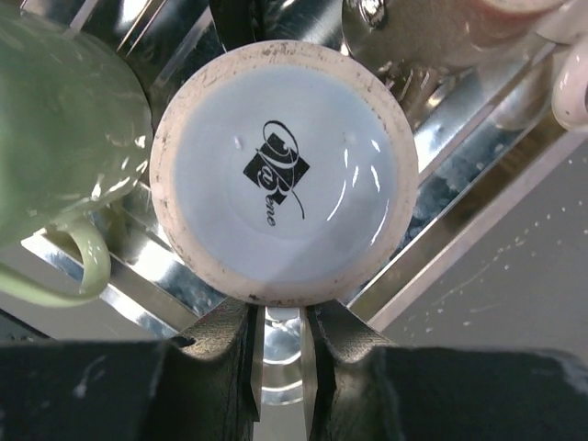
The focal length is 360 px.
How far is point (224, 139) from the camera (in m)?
0.088
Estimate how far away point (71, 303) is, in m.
0.158
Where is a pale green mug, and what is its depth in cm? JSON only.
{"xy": [55, 110], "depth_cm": 11.0}
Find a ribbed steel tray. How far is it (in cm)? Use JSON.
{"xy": [464, 161], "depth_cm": 18.4}
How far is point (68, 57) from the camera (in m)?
0.125
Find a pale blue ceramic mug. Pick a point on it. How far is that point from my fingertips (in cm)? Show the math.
Where the fingertips would meet: at (284, 272), depth ~ 14.9 cm
Pale blue ceramic mug: at (283, 170), depth ~ 8.9 cm
Ahead = object depth - fingertip depth = 8.9 - 14.9 = -6.0 cm
Right of the fingertips ~ 0.1 cm
Down from the fingertips ~ -3.3 cm
Total distance = sqrt(ahead**2 + right**2 + down**2) = sqrt((-6.0)**2 + 0.1**2 + (-3.3)**2) = 6.8 cm
